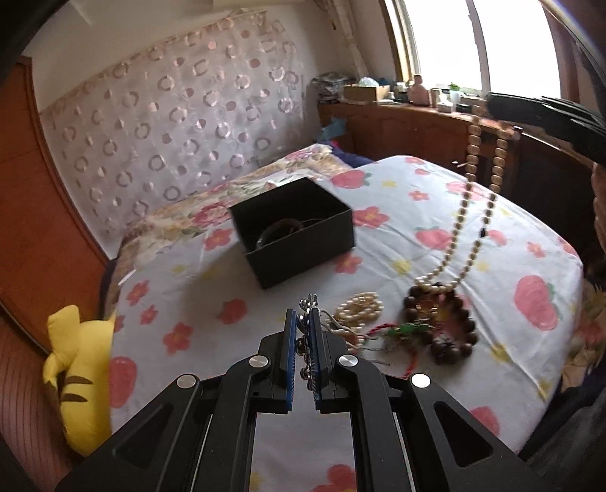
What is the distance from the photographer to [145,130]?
53.42 inches

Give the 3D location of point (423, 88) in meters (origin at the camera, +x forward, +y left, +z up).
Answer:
(1.154, -0.853, 1.192)

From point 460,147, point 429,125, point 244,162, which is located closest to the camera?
point 460,147

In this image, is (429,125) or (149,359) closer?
(149,359)

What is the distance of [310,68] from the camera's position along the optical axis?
169.4cm

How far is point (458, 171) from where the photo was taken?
0.842 metres

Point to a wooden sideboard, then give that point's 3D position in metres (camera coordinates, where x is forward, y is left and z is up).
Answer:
(409,125), at (1.260, -0.716, 0.883)

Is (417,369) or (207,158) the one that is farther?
(207,158)

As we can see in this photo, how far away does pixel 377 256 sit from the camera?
0.267m

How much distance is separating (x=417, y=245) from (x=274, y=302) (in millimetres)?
186

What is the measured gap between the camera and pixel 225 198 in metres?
1.163

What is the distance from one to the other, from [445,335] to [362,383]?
0.161m

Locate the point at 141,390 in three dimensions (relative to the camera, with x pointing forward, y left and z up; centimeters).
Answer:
(18.6, 18.4, -15.1)

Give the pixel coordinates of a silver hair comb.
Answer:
(310, 302)

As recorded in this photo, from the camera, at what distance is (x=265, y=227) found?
346 mm

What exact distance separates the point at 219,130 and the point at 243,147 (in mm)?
285

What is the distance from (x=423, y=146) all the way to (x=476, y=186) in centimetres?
119.4

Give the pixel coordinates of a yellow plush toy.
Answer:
(79, 363)

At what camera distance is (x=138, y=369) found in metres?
0.207

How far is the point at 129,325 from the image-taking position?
264 mm

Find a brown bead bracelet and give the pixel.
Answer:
(456, 340)

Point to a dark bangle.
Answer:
[280, 231]

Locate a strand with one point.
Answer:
[463,215]
